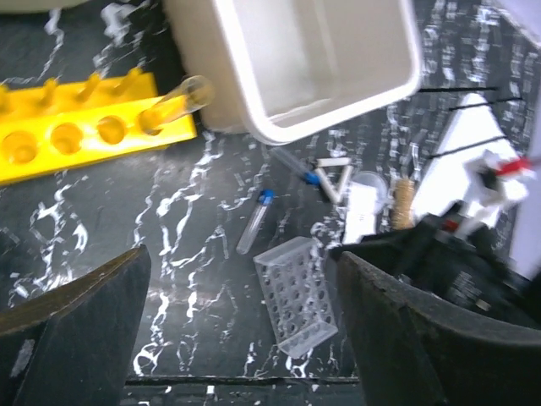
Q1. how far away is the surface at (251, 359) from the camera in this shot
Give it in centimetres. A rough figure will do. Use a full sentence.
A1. Looking through the camera, the surface at (251, 359) is about 46 cm away.

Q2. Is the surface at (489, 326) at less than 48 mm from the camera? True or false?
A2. False

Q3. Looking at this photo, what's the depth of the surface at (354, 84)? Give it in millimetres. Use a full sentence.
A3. Measured from the camera, the surface at (354, 84) is 433 mm away.

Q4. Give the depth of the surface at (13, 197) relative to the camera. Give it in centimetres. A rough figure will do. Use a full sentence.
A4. From the lens, the surface at (13, 197) is about 31 cm away.

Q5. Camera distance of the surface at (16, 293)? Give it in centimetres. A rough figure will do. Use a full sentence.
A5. From the lens, the surface at (16, 293) is about 32 cm away.

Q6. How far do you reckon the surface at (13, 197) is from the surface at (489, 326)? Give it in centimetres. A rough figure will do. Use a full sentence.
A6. A string stretched from the surface at (13, 197) to the surface at (489, 326) would measure 37 cm.

